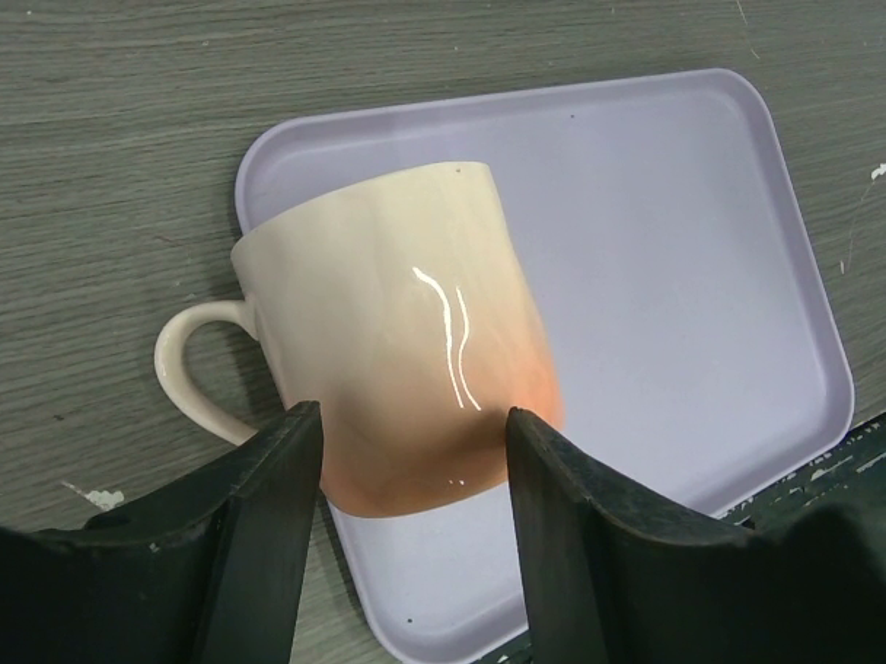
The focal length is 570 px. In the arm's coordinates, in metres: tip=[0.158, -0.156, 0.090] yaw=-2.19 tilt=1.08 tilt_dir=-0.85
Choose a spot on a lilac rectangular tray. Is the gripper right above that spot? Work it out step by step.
Lilac rectangular tray: pixel (655, 219)
Going straight down, the gripper lands at: (411, 416)
Offset right in the image ~ 0.166 m
Offset up in the image ~ 0.108 m
Image right, in the arm's axes = (cos(yaw), sin(yaw)) = (cos(-2.19), sin(-2.19)) = (-0.580, -0.814)
Image up, in the arm's axes = (-sin(yaw), cos(yaw)) = (0.814, -0.580)
Move = offset right * image right + offset up * image up = 0.166 * (-0.580, -0.814) + 0.108 * (0.814, -0.580) = (-0.008, -0.198) m
Goal = tip + move = (0.158, -0.156) + (-0.008, -0.198) = (0.150, -0.354) m
Length of the move = sqrt((-0.008)**2 + (-0.198)**2) = 0.198 m
Lined up (within 0.02 m)? 0.198 >= 0.02, so no
